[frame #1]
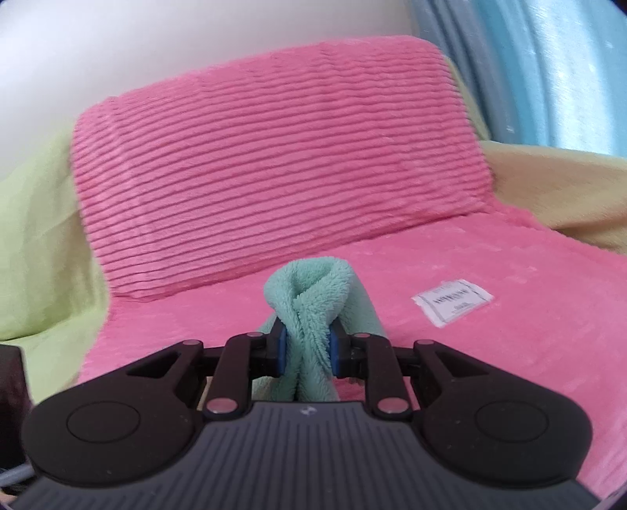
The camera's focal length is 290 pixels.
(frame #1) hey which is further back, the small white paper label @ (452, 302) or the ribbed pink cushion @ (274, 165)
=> The ribbed pink cushion.
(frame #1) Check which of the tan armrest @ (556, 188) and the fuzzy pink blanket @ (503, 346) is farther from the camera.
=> The tan armrest.
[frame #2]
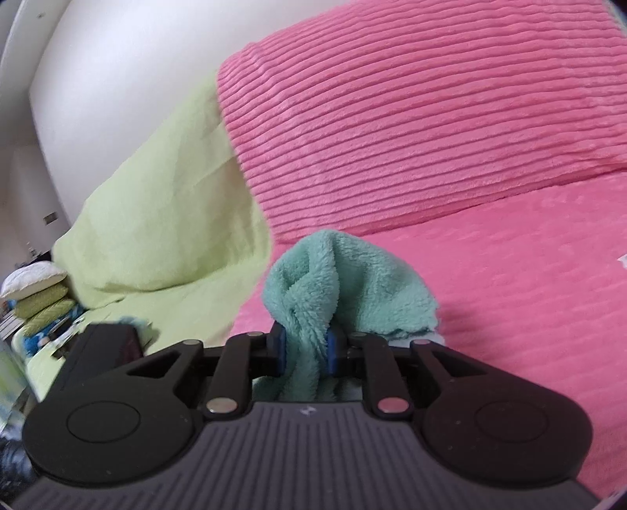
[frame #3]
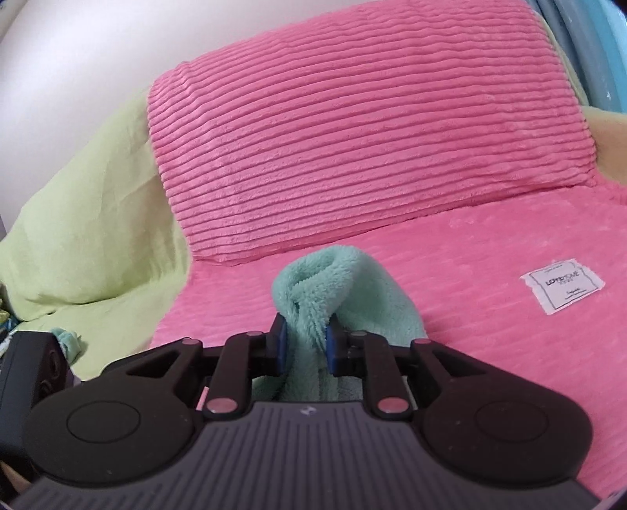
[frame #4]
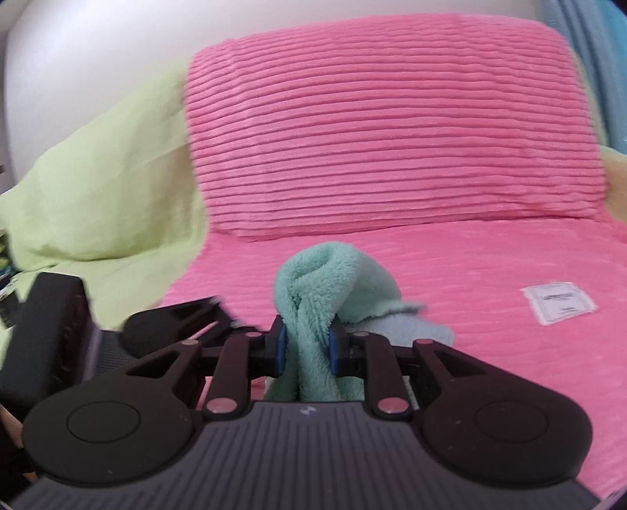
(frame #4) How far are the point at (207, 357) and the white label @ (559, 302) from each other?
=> 34.4 centimetres.
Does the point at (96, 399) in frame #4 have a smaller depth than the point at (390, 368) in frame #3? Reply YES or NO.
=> YES.
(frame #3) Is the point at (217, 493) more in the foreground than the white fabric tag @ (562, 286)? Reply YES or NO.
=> YES.
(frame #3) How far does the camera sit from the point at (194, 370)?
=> 7.7 centimetres.
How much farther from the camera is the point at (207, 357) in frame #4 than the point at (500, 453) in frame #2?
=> 4.4 centimetres.
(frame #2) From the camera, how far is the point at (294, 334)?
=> 12.1 centimetres.
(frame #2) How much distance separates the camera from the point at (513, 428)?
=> 4.5 centimetres.
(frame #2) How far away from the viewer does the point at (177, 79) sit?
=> 51.9 centimetres.
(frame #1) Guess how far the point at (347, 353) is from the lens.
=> 9.6 centimetres.
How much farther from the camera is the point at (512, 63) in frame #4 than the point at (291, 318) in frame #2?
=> 24.4 centimetres.
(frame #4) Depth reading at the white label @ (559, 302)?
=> 23.8 centimetres.
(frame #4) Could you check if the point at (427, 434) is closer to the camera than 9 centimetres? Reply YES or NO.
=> YES.
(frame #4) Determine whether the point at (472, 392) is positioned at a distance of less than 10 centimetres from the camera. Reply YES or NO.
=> YES.
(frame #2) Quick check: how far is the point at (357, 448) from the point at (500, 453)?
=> 3.0 centimetres.
